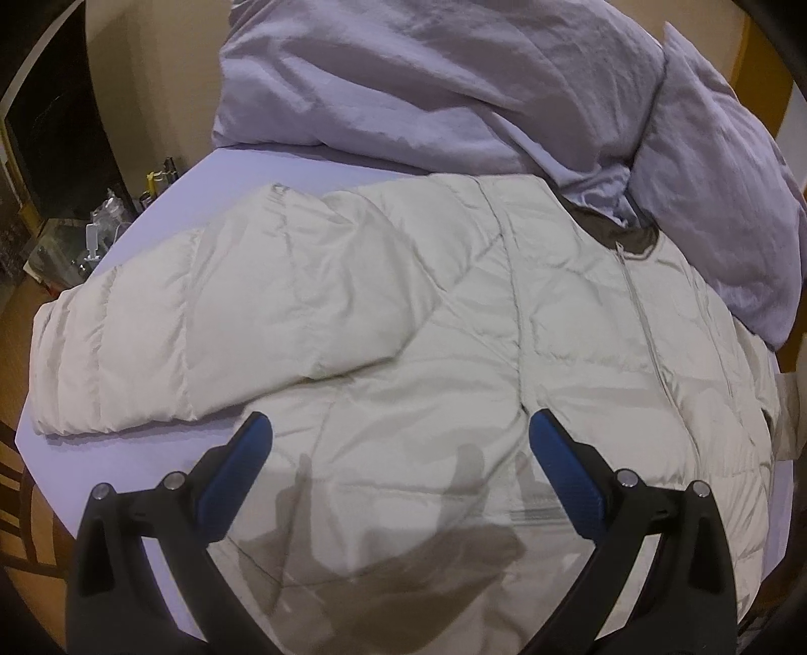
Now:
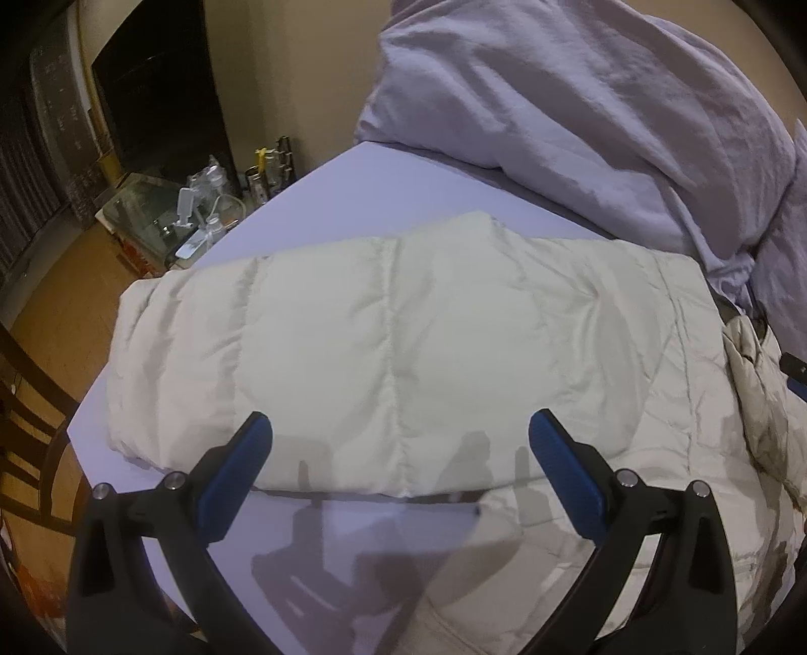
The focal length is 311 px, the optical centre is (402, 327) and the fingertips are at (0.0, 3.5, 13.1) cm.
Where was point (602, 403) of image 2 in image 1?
[342, 313]
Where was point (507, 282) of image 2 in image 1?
[267, 232]
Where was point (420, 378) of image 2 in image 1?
[198, 323]
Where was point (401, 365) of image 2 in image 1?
[189, 317]
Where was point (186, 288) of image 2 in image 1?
[73, 301]
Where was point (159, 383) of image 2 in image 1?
[58, 372]
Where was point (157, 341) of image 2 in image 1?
[54, 342]
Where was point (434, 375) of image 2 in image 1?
[207, 317]
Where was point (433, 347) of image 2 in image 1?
[208, 298]
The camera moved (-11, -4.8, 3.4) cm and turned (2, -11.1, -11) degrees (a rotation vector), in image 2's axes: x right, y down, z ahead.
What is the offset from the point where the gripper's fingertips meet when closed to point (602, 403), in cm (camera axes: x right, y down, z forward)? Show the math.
Match in image 1: (342, 313)
Lens distortion: too large to triangulate
Depth by eye ~ 14.4 cm
Right of the camera ~ 11.3 cm
Down from the camera ~ 4.2 cm
Offset = (right, down, depth) - fingertips = (11.3, 4.2, 14.4) - (0.0, 3.5, 13.1) = (11.3, 0.7, 1.3) cm
Between the fingers? no
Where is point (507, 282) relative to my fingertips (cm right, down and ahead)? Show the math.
Match in image 1: (267, 232)
Lens distortion: too large to triangulate
Depth by eye ~ 18.6 cm
Right of the camera ~ 6.6 cm
Down from the camera ~ -2.8 cm
Offset = (right, down, depth) - fingertips = (6.6, -2.8, 18.6) - (0.0, 3.5, 13.1) = (6.6, -6.3, 5.5) cm
Between the fingers? no
